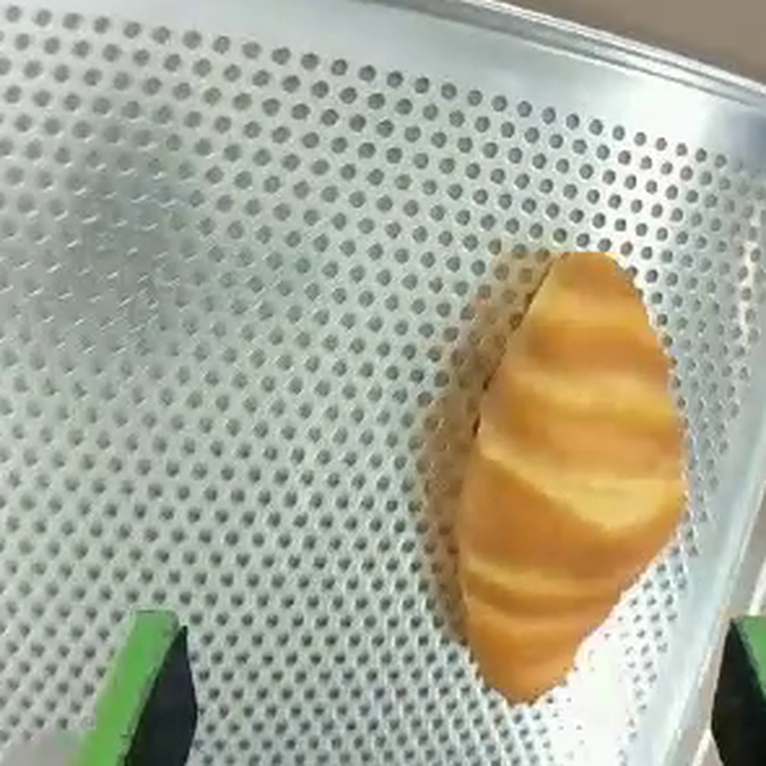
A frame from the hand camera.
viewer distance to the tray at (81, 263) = 24 centimetres.
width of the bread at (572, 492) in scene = 6 centimetres.
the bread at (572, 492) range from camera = 26 centimetres.
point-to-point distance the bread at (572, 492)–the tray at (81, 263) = 15 centimetres.
